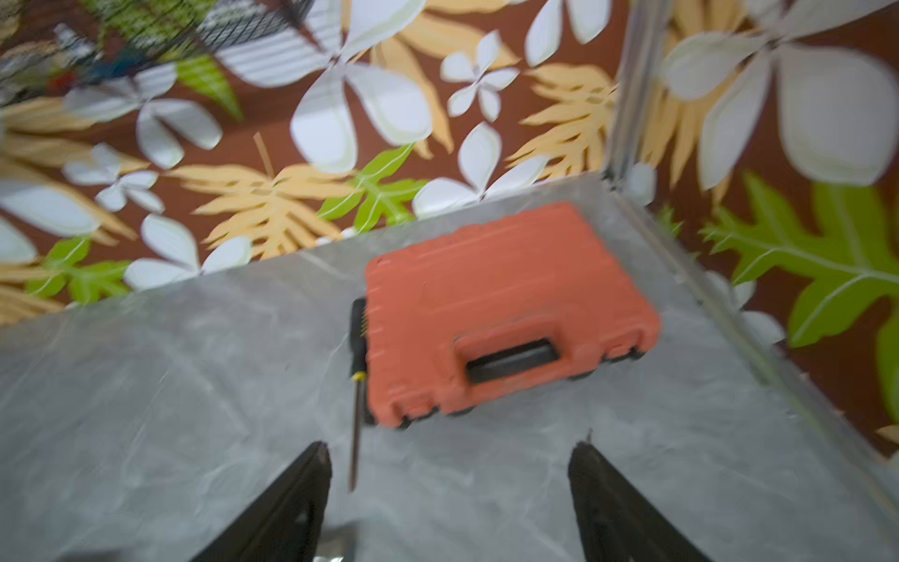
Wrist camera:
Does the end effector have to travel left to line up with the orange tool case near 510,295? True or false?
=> False
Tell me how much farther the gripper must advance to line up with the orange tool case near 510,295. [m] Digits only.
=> 0.213
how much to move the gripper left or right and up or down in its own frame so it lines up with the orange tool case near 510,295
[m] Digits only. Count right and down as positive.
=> (0.060, 0.065)
